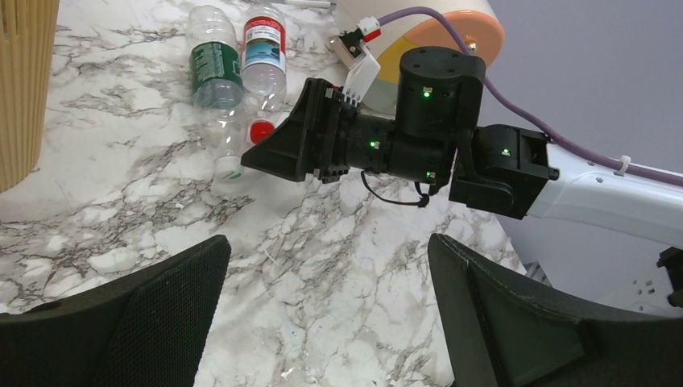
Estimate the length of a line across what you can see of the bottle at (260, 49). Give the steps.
Physical size ≈ 5.8 cm
Opposite edges: (243, 49), (285, 49)
Apparent size = 285 − 243 = 42 px
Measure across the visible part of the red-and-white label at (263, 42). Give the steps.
Physical size ≈ 5.4 cm
Opposite edges: (245, 42), (284, 44)
Apparent size = √((284 − 245)² + (44 − 42)²) = 39 px
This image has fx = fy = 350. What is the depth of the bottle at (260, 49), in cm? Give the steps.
Distance from the camera = focal length × physical size / apparent size = 350 × 5.8 / 42 = 48.3 cm
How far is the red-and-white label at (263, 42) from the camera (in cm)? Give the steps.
Distance from the camera = focal length × physical size / apparent size = 350 × 5.4 / 39 = 48.5 cm
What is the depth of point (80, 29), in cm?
39.6
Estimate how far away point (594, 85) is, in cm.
66.2
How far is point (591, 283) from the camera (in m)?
0.772
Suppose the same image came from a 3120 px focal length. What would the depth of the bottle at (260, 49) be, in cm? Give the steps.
Distance from the camera = focal length × physical size / apparent size = 3120 × 5.8 / 42 = 430.9 cm
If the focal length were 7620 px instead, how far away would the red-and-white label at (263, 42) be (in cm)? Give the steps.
Distance from the camera = focal length × physical size / apparent size = 7620 × 5.4 / 39 = 1055.1 cm
